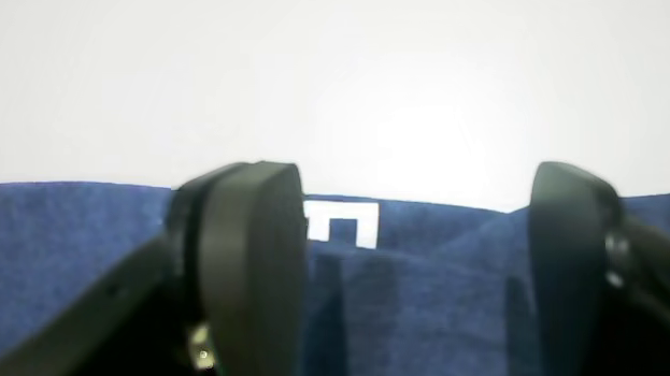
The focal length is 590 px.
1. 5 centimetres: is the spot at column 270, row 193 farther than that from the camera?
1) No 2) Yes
2) Yes
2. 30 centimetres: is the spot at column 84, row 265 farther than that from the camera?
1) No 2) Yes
1) No
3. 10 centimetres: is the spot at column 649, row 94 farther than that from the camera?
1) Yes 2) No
1) Yes
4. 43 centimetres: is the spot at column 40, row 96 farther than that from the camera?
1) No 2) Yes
1) No
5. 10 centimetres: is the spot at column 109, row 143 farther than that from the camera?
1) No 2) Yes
2) Yes
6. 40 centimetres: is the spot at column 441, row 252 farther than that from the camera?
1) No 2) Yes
1) No
